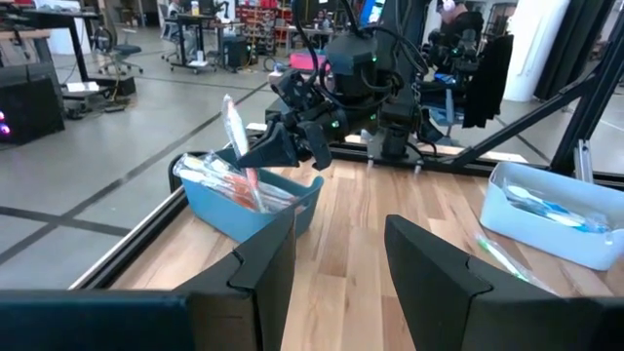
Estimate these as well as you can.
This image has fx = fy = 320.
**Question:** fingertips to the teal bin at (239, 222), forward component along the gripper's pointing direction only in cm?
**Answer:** 28.1

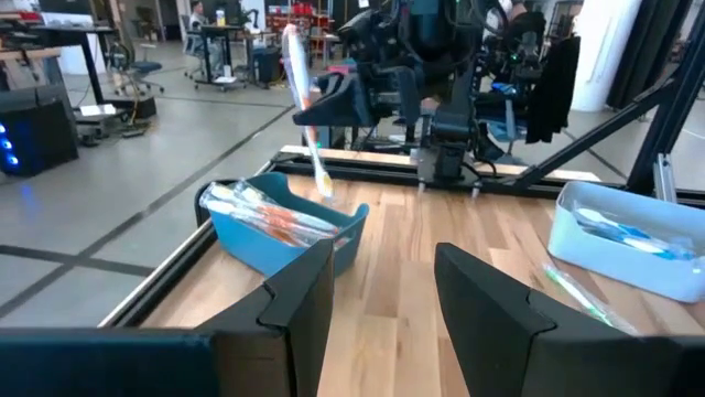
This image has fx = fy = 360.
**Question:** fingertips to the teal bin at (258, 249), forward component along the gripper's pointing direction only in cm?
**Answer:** 29.6

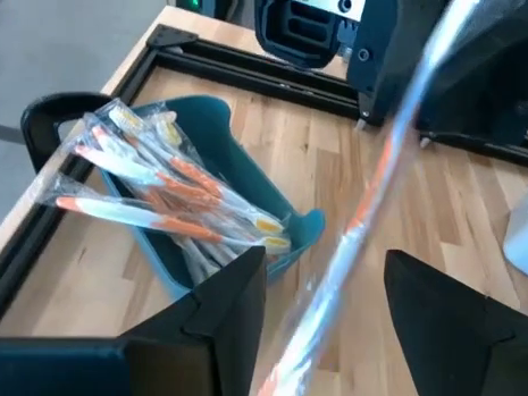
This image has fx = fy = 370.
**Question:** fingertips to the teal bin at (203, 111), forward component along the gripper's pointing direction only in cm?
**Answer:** 30.0

